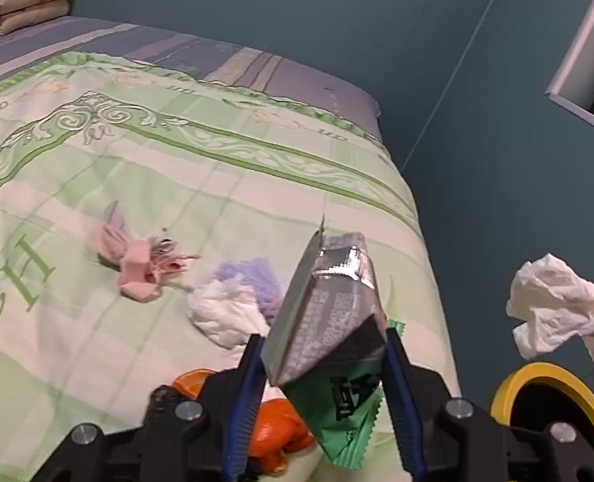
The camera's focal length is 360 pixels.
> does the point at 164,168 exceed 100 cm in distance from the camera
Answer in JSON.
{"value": false}
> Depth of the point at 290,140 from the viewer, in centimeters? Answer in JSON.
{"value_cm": 64.4}
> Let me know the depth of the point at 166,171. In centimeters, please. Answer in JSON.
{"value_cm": 47.3}
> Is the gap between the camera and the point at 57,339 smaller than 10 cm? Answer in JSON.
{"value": false}
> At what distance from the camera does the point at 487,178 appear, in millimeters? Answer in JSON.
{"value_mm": 1016}
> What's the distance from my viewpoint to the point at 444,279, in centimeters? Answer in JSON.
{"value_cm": 109.1}
